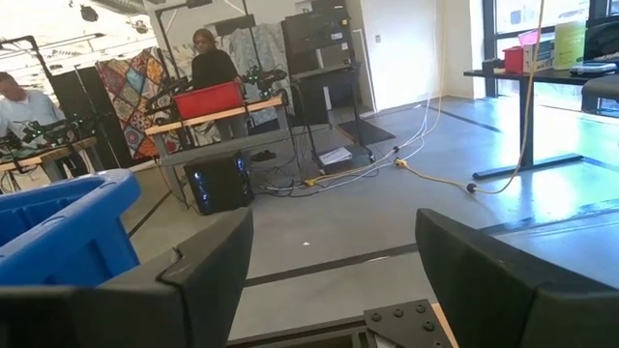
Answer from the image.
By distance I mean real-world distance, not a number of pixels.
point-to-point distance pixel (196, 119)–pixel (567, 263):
2.6 metres.
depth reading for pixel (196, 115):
2.7 metres.
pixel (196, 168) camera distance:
2.7 metres.
